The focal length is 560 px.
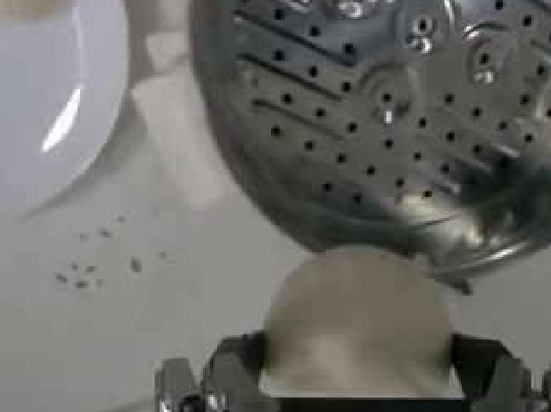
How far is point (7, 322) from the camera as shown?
57.6cm

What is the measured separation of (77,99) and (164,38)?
0.527ft

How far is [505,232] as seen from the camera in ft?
1.176

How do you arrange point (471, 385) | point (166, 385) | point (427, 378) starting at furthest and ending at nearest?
point (427, 378) > point (471, 385) > point (166, 385)

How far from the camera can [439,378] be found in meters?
0.219

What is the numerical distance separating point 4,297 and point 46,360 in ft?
0.273

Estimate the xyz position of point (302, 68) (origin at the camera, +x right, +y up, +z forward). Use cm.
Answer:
(1.9, 8.9, 36.6)

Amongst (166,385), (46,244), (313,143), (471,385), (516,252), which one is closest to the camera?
(166,385)

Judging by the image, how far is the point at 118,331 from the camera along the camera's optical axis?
0.596 meters

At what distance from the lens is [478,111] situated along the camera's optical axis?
388 mm

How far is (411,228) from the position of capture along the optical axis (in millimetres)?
388

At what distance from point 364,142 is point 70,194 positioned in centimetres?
28.8

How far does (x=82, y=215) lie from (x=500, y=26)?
0.396m

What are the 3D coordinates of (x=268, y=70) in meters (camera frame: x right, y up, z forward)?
(-0.003, 0.087, 0.365)

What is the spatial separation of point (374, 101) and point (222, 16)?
0.114 meters

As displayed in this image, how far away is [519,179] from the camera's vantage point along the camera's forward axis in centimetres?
40.1

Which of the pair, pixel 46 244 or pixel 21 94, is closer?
pixel 21 94

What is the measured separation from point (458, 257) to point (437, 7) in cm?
16.5

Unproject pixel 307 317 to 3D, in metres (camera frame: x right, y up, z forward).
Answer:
(0.014, -0.045, 0.225)

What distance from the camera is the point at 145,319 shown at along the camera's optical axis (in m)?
0.595

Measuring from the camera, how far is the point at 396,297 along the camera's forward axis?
0.739 ft

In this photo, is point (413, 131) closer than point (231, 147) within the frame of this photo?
No

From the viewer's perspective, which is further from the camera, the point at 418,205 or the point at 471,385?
the point at 418,205
